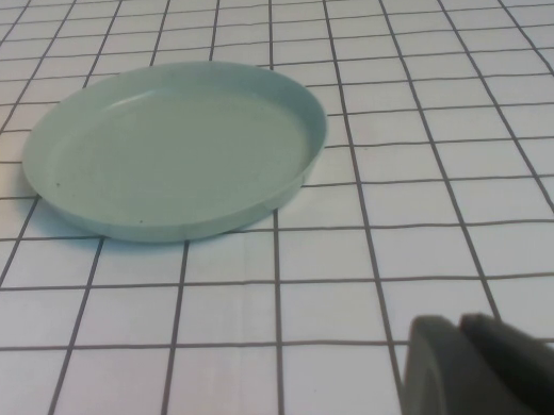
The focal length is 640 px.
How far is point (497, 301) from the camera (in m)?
0.304
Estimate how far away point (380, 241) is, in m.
0.342
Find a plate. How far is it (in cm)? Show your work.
Location: (177, 151)
Endpoints: (25, 171), (326, 133)
Span in pixels = √((326 − 25)² + (171 − 133)²) = 303 px
True span ≈ 18.4 cm
Depth = focal length × true span / span in pixels = 640 × 18.4 / 303 = 38.9 cm
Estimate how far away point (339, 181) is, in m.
0.385
